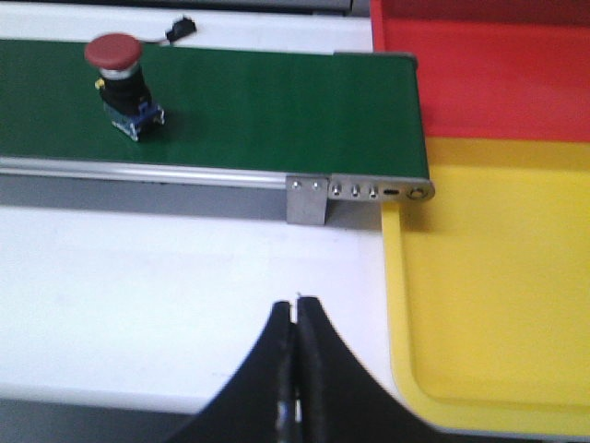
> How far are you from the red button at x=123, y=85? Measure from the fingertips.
279 mm
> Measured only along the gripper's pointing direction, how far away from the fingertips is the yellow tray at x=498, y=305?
208 mm
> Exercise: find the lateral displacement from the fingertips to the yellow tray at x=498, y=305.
right by 155 mm
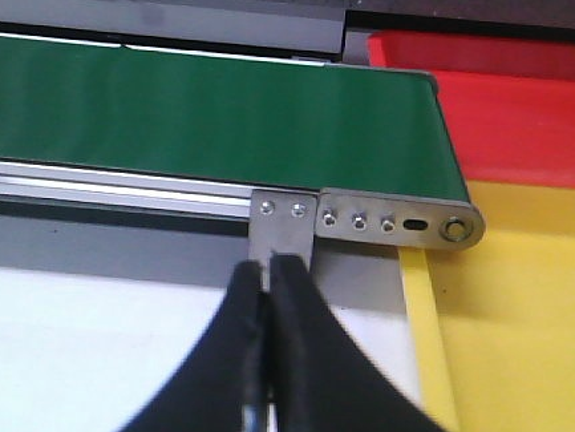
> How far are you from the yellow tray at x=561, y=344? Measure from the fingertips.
269 mm
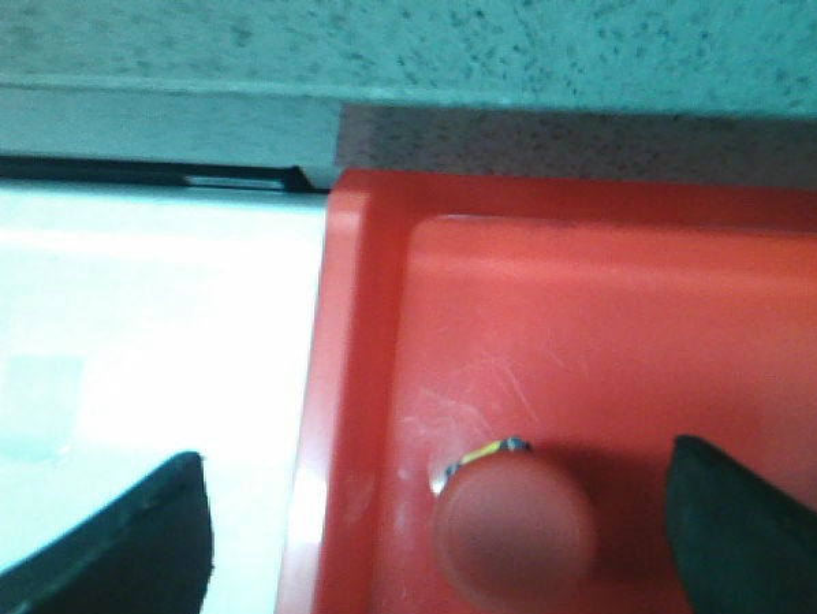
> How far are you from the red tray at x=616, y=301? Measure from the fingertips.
140 mm
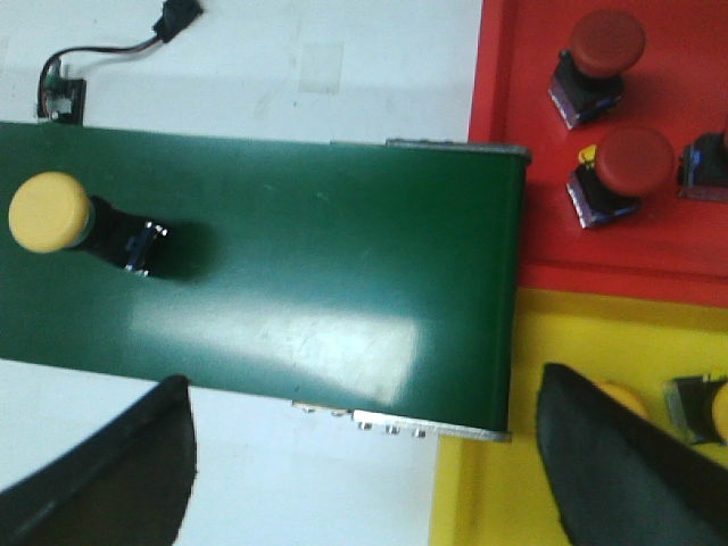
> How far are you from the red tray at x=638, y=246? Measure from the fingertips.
289 mm
